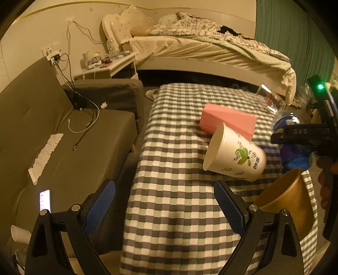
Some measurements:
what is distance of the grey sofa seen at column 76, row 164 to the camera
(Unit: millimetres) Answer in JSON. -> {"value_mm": 444}
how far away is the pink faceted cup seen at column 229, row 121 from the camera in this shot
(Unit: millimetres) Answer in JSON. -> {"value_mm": 188}
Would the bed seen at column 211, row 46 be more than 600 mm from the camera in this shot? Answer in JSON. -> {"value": true}
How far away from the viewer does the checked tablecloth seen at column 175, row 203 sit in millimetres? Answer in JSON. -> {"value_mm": 164}
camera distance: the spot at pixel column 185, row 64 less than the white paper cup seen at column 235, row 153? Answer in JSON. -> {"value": false}
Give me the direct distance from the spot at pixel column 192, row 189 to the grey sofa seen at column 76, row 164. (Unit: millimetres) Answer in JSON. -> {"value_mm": 486}
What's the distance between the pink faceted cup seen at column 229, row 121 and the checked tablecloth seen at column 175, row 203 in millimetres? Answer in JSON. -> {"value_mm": 150}
